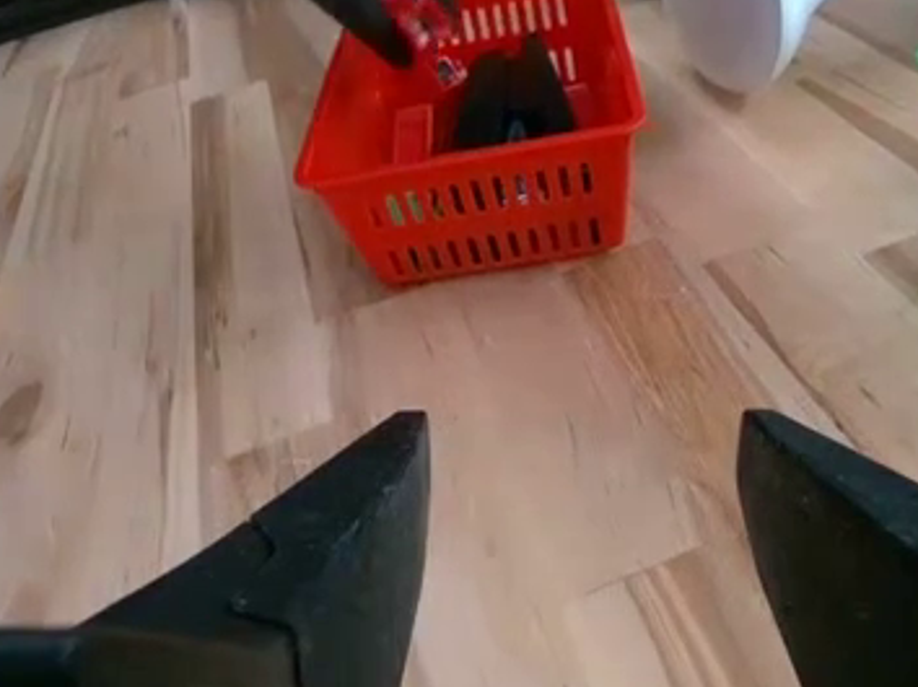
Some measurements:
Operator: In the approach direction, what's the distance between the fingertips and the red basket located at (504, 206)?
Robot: about 18 centimetres
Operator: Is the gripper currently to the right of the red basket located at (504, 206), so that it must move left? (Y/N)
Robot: Y
